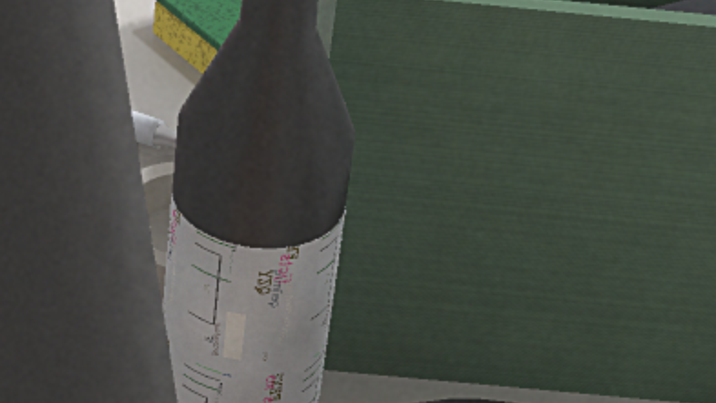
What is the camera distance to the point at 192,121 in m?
0.865

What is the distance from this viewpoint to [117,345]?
0.437 m

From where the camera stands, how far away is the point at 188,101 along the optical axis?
2.871 feet

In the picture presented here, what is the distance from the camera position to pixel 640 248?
39.33 inches
